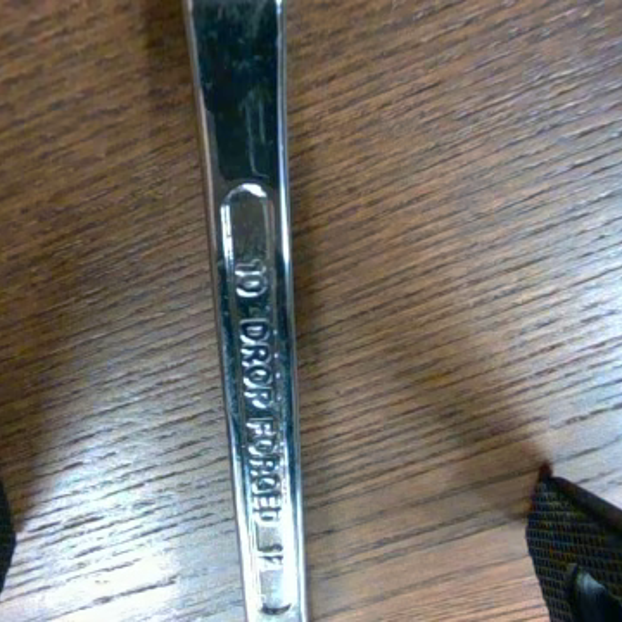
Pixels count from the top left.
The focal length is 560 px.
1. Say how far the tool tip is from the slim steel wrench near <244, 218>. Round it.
I'd put it at 5 centimeters.
